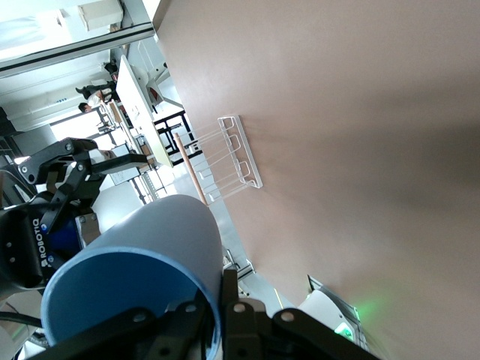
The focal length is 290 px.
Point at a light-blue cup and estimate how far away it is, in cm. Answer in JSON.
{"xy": [124, 260], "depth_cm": 18.7}
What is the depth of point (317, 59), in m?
0.470
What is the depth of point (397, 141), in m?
0.406
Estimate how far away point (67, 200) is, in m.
0.282
